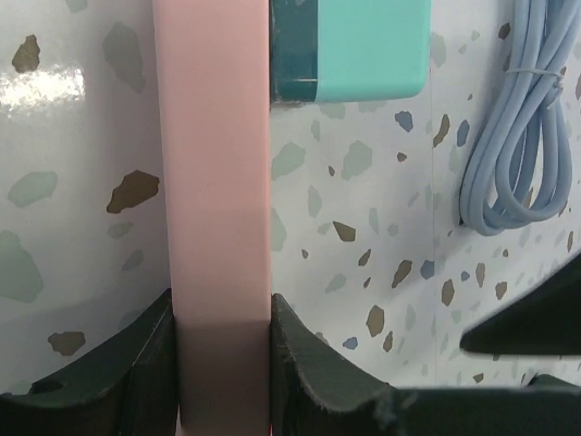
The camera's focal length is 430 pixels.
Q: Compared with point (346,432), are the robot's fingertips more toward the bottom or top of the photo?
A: The robot's fingertips are nearer the top of the photo than point (346,432).
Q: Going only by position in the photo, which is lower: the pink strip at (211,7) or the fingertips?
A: In the photo, the fingertips appear lower than the pink strip at (211,7).
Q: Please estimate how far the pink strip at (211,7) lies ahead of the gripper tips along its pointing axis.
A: Along the tool axis, the pink strip at (211,7) sits beyond the tool tip by 2.4cm.
